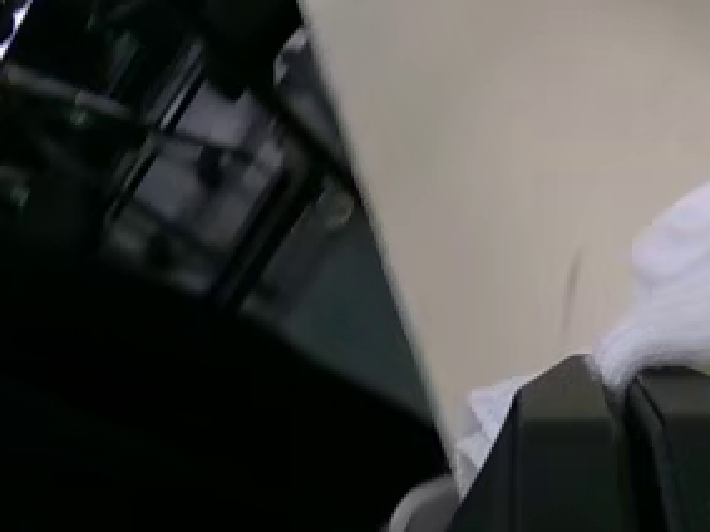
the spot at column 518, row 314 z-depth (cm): 20.6
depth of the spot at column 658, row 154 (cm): 18.5
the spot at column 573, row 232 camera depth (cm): 19.9
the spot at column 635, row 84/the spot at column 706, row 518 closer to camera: spot at column 706, row 518
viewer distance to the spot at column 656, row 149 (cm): 18.6
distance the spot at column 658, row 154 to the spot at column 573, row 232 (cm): 2.5
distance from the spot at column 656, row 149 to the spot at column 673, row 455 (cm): 12.9
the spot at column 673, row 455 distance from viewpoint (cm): 6.7
